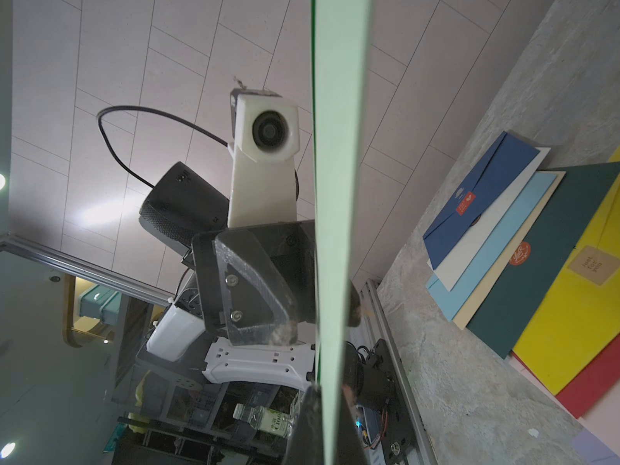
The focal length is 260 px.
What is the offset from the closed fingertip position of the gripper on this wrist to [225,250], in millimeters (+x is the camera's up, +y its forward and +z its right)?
(45, 61, -54)

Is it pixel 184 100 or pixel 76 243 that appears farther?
pixel 76 243

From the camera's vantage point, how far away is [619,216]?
0.24m

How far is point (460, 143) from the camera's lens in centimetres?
60.5

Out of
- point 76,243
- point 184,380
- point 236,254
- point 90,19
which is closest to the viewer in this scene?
point 236,254

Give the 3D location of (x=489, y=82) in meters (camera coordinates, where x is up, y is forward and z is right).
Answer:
(0.302, 0.561, 0.392)

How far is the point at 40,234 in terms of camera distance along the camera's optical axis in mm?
768

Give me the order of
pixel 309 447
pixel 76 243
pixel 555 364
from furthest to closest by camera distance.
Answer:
1. pixel 76 243
2. pixel 555 364
3. pixel 309 447

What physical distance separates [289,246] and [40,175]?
0.86 m

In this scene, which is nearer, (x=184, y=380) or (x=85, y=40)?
(x=184, y=380)

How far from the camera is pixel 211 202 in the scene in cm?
25.8

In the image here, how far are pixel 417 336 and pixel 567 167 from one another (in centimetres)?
31.1

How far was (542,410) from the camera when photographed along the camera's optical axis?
0.770 feet

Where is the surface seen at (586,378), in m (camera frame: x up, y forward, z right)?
(-0.121, 0.213, 0.247)

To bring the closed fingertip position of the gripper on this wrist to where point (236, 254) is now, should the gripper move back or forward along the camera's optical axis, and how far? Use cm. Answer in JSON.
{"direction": "forward", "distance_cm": 5.4}

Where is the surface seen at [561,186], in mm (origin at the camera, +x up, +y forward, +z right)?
(52, 305, 307)

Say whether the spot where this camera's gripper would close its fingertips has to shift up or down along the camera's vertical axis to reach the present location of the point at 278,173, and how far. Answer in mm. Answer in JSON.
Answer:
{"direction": "up", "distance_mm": 95}

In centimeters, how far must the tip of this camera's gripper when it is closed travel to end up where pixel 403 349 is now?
44.5

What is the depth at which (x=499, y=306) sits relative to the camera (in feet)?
1.05

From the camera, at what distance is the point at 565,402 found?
220 mm

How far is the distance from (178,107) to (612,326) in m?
0.78

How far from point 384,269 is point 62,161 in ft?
2.85

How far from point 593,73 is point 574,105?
1.57 inches

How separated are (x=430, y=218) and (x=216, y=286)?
0.50 meters

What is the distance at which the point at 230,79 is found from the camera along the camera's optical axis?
1.972 feet

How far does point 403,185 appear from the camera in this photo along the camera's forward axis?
0.65m
